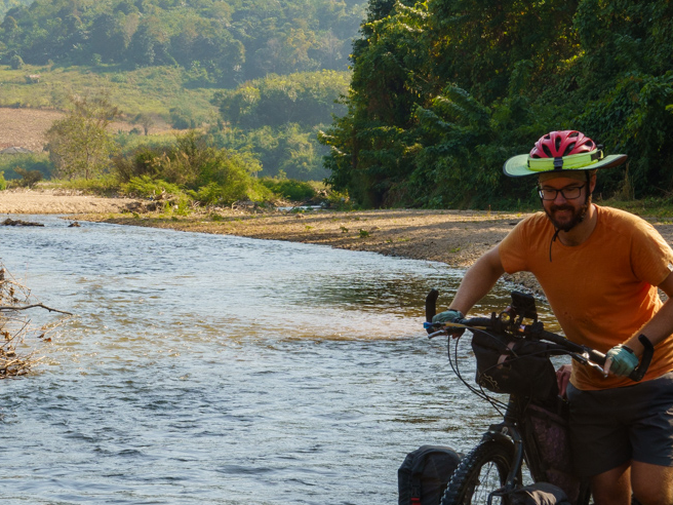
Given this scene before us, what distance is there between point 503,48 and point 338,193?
43.2 feet

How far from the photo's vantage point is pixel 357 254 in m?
25.4

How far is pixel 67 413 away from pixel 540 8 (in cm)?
3012

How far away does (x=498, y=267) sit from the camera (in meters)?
4.35

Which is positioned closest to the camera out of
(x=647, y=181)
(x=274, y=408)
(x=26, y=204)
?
(x=274, y=408)

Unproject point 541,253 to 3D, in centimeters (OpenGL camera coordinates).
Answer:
(83, 0, -419)

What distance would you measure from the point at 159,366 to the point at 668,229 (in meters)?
13.1

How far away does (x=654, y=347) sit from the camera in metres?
3.85

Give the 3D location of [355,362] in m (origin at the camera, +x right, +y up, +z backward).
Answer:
(0.20, -1.16, -10.78)

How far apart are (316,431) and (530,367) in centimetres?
407

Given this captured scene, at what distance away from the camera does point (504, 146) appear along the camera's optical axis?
106ft

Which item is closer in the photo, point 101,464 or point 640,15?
point 101,464

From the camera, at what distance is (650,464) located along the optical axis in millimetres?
4112

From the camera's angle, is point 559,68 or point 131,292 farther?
point 559,68

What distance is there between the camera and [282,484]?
252 inches

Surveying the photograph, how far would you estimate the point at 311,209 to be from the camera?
43094mm

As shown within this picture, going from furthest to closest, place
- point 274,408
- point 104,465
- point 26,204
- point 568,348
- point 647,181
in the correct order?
1. point 26,204
2. point 647,181
3. point 274,408
4. point 104,465
5. point 568,348

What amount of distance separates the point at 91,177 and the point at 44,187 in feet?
44.1

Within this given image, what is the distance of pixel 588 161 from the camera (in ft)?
12.9

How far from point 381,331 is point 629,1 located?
65.4 ft

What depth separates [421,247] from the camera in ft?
80.7

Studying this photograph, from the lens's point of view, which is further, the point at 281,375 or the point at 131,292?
the point at 131,292

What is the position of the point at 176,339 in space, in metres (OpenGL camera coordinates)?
(-1.97, -1.07, -12.63)
